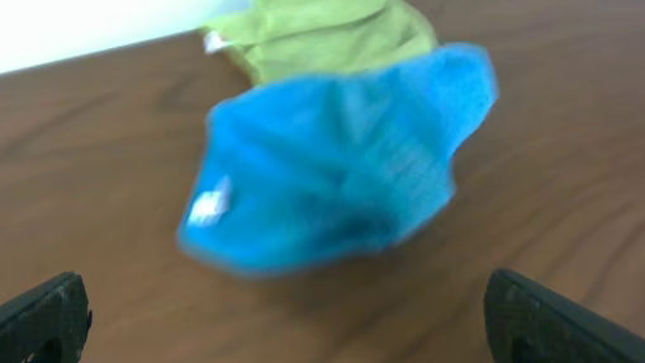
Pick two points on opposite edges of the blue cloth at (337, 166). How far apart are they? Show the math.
Actual size ~ 13.0 cm
Opposite edges: (317, 73), (357, 253)
Apparent size = sqrt((357 - 317)**2 + (253 - 73)**2) = 184 px
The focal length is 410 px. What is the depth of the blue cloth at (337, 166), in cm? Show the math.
Depth = focal length * actual size / apparent size = 410 * 13.0 / 184 = 29.0 cm
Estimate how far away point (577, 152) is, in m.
0.300
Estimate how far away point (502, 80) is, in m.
0.348
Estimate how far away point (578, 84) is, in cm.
33.9
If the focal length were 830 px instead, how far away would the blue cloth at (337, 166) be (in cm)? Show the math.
Depth = focal length * actual size / apparent size = 830 * 13.0 / 184 = 58.6 cm
